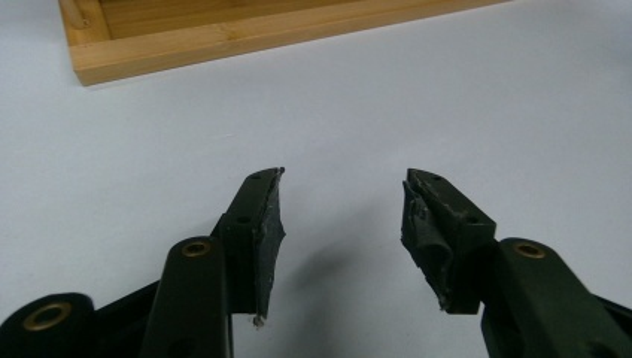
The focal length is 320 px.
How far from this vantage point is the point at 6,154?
135 mm

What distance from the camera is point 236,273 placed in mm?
73

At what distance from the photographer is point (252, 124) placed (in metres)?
0.162

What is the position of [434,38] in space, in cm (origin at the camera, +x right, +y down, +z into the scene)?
(8.5, -10.1, 23.1)

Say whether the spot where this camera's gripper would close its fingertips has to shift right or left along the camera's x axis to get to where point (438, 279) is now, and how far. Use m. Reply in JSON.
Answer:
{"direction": "right", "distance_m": 0.021}

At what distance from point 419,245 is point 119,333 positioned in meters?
0.069

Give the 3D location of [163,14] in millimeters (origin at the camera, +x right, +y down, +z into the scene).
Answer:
(-93, -101, 196)

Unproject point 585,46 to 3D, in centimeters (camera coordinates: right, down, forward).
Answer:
(21.2, -10.4, 25.3)

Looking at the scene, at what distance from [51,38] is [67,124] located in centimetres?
7.0

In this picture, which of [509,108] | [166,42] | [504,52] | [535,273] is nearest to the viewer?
[535,273]

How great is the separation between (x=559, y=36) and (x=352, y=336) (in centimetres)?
28.7

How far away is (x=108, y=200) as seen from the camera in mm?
129

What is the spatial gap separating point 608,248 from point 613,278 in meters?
0.015

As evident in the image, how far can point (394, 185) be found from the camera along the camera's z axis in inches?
5.99

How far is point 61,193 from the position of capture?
128 mm

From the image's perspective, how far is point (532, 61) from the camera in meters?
0.230

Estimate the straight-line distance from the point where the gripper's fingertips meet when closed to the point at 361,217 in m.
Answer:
0.030

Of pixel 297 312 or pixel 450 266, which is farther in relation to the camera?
pixel 297 312

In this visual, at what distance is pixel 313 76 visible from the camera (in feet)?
0.619

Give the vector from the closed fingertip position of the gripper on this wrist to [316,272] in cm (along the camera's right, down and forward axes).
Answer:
(-0.9, 2.8, 1.1)

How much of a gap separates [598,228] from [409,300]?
107 mm

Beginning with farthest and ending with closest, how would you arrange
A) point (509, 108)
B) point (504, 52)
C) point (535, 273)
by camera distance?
point (504, 52) → point (509, 108) → point (535, 273)

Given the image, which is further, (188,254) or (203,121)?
(203,121)

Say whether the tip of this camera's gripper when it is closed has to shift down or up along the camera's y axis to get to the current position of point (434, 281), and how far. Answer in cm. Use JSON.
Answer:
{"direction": "down", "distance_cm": 1.8}

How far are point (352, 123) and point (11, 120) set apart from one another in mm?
159

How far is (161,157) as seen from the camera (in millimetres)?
144

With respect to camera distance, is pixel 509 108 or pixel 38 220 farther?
pixel 509 108
